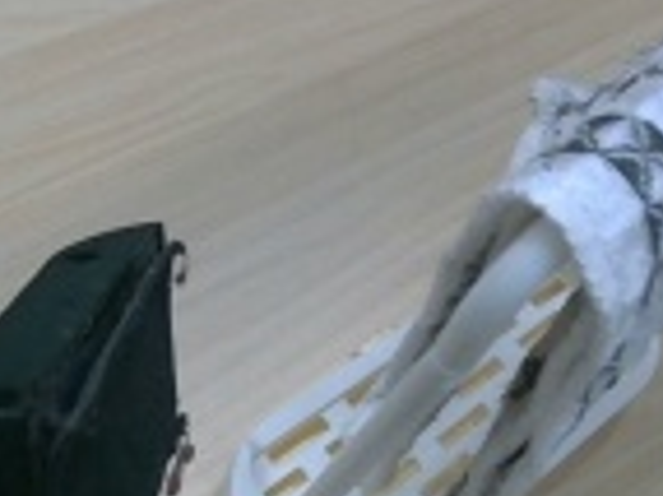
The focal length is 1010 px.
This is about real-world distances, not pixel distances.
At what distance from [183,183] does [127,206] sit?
0.072 feet

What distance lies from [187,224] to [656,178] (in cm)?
22.9

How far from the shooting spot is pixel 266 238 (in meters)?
0.353

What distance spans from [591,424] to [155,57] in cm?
20.7

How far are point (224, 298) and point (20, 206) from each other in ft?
0.243

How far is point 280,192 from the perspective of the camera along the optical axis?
1.196 feet

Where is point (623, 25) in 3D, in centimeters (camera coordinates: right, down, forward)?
(13.5, -10.3, 45.4)

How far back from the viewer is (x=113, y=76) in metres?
0.374

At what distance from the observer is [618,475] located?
1.112ft

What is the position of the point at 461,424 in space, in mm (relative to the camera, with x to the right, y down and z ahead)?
(42, 56, 322)

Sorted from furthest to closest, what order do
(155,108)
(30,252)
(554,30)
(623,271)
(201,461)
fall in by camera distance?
(554,30) > (155,108) > (30,252) > (201,461) > (623,271)

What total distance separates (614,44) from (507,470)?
310 millimetres

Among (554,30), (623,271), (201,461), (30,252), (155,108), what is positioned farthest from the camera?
(554,30)

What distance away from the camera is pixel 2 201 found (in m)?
0.337

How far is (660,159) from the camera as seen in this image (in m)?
0.142

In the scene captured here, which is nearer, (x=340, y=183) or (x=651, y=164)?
(x=651, y=164)

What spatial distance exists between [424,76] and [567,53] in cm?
7.3

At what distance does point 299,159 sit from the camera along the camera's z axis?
1.226ft

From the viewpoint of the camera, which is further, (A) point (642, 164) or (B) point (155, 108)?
(B) point (155, 108)

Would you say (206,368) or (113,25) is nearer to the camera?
(206,368)

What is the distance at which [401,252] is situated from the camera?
0.363m

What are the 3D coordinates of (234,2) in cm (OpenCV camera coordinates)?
(-3.9, -10.0, 40.7)

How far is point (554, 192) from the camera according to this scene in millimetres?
134
